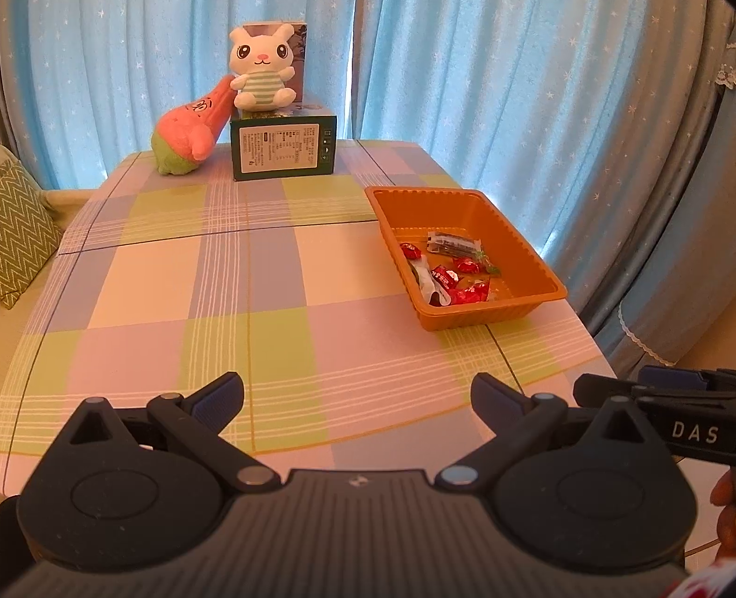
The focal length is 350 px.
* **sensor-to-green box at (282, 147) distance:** 60.5cm.
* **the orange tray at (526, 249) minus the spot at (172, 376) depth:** 13.9cm.
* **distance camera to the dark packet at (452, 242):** 51.6cm.
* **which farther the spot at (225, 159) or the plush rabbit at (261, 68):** The spot at (225, 159).
